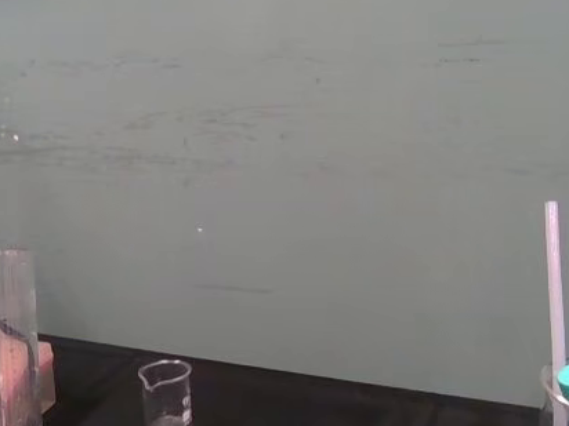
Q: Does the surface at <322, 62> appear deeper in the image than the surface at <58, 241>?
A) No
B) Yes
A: A
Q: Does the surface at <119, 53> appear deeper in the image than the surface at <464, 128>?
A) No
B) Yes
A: B
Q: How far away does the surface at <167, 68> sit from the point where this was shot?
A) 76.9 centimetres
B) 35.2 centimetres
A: A
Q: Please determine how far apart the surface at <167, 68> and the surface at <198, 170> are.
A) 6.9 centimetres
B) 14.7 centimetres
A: B
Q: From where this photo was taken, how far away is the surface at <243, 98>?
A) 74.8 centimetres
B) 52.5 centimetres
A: A
